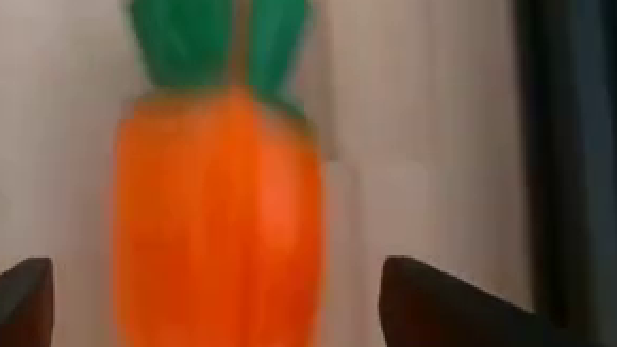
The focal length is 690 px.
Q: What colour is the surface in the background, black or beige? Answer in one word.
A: Beige
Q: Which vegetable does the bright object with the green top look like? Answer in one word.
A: Carrot
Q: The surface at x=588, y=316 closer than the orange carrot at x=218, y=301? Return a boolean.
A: false
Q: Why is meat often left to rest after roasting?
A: Resting helps the meat keep its juices when it is cut.
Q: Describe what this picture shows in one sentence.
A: A blurry close-up shows an orange toy-like carrot with a green top on a pale beige surface, with dark gripper fingers at the bottom edges.
